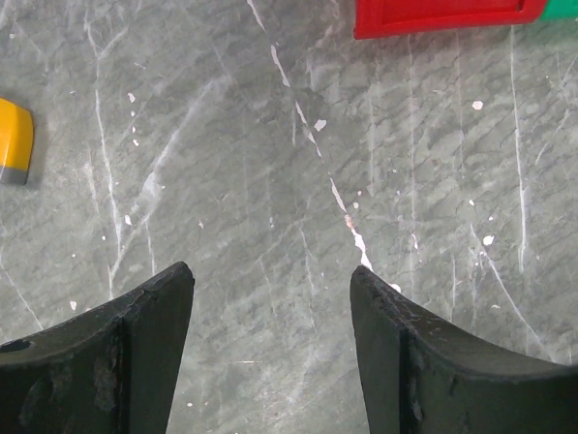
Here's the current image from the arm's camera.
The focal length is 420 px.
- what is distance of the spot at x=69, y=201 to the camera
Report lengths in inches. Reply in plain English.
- In this image, the depth of the spot at x=69, y=201 is roughly 10.9 in.
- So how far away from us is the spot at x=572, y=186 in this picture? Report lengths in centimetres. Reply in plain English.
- Measured from the camera, the spot at x=572, y=186 is 29.5 cm away.
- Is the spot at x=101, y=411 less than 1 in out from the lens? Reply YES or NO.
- NO
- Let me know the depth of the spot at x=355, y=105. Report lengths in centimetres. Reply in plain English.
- The camera is separated from the spot at x=355, y=105 by 28.9 cm.
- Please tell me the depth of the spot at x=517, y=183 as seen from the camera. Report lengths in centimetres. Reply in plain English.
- Relative to the camera, the spot at x=517, y=183 sits at a depth of 29.3 cm.
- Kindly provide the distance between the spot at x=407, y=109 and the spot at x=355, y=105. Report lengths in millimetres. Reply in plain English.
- The segment joining the spot at x=407, y=109 and the spot at x=355, y=105 has a length of 36 mm.
